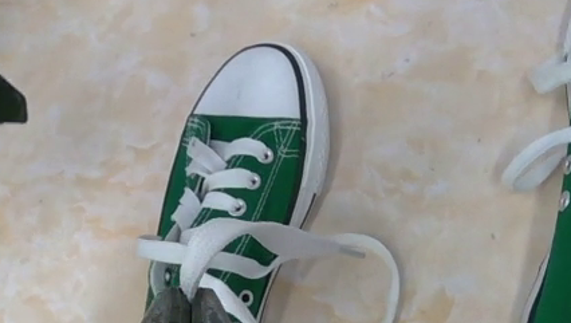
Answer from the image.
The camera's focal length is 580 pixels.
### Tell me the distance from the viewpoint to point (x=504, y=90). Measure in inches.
13.4 in.

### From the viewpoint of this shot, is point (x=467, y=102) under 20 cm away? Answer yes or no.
No.

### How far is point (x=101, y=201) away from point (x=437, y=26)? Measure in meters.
0.243 m.

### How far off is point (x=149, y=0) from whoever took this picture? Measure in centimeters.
44.9 cm.

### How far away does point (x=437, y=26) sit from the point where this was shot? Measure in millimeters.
367 mm.

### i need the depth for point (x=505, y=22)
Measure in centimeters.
35.6 cm.

